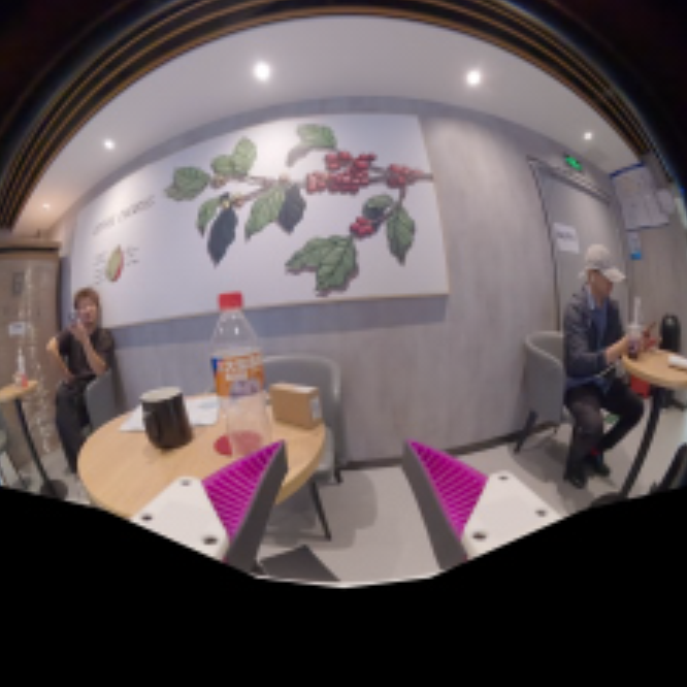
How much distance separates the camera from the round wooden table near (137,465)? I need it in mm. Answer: 312mm or so.
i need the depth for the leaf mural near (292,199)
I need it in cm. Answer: It's about 131.7cm away.
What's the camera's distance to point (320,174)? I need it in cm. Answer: Around 129.4cm.
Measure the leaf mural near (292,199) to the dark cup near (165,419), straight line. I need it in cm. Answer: Somewhere around 131.0cm.
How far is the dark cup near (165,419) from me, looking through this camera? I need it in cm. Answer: I'd estimate 38.6cm.
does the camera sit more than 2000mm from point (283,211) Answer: No
